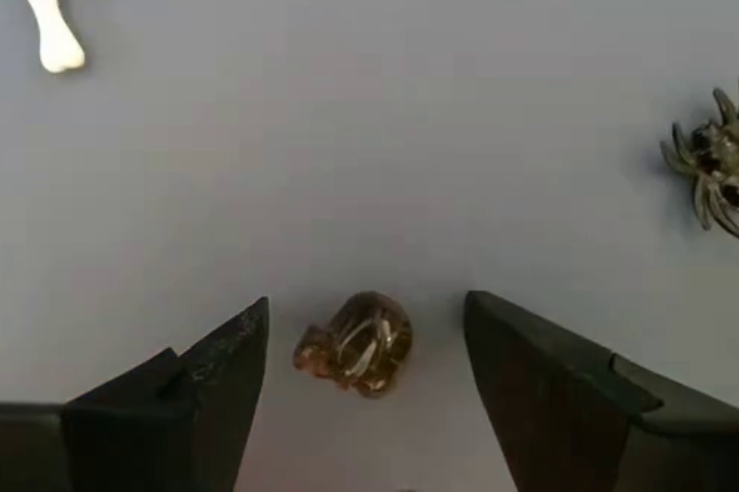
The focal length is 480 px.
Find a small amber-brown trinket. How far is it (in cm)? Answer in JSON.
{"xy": [355, 347], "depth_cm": 9.4}
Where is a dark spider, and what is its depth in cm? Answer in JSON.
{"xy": [726, 168], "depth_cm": 10.2}
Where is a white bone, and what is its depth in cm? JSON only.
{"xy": [51, 20], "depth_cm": 10.5}
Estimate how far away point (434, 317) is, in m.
0.110
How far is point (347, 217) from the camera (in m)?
0.110
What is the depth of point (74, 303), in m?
0.113
